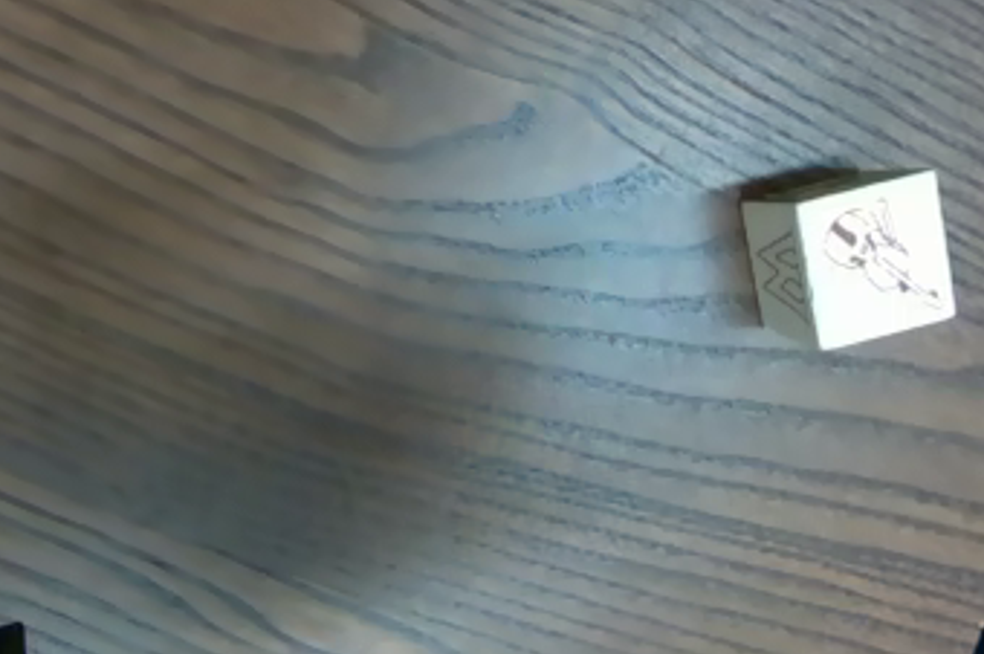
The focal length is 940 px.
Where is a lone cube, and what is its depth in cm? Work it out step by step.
Position in the image: (849, 258)
Edge pixels: (745, 271), (945, 242)
Size in the image = √((945 − 745)² + (271 − 242)²) = 202 px
Physical size ≈ 4.1 cm
Depth = focal length × physical size ÷ size in the image = 940 × 4.1 ÷ 202 = 19.1 cm
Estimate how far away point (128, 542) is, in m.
0.21
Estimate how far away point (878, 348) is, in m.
0.22
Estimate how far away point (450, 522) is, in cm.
22.0
